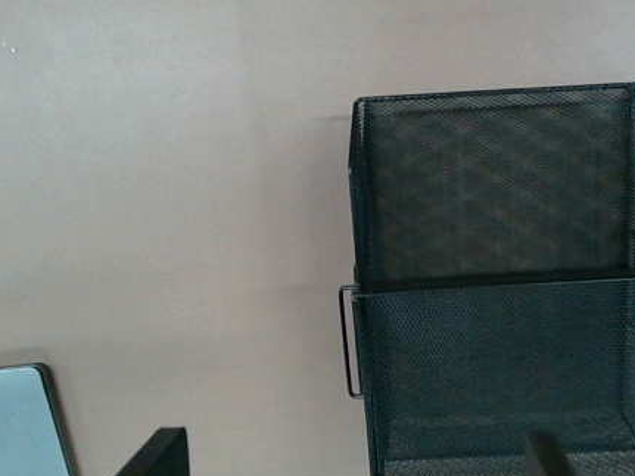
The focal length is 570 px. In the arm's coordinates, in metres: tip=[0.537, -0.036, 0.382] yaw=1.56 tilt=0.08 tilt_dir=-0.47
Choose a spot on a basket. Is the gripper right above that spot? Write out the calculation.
Basket: pixel (538, 338)
Spot straight below the gripper: (397, 226)
Gap right in the image ≈ 0.137 m
Gap up in the image ≈ -0.113 m
Image right, in the arm's axes = (cos(yaw), sin(yaw)) = (cos(1.56), sin(1.56)) = (0.011, 1.000)
Image up, in the arm's axes = (-sin(yaw), cos(yaw)) = (-1.000, 0.011)
Move = gap right * image right + gap up * image up = 0.137 * (0.011, 1.000) + (-0.113) * (-1.000, 0.011) = (0.115, 0.136) m
Target = tip + move = (0.537, -0.036) + (0.115, 0.136) = (0.652, 0.100) m
Length of the move = sqrt(0.115^2 + 0.136^2) = 0.178 m
Lined up (within 0.02 m)? 0.178 >= 0.02, so no
